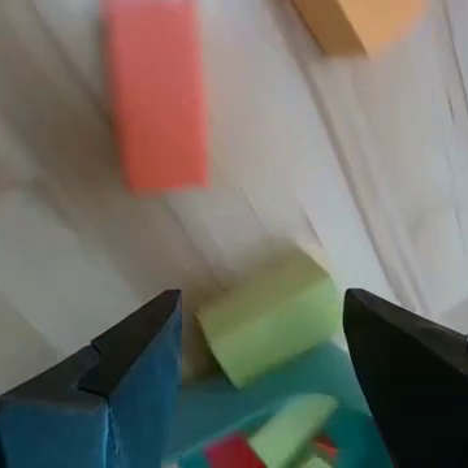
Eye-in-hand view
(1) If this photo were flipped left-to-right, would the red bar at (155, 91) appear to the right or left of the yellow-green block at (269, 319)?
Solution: Right
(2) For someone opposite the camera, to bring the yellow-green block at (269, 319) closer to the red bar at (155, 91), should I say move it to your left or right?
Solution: Right
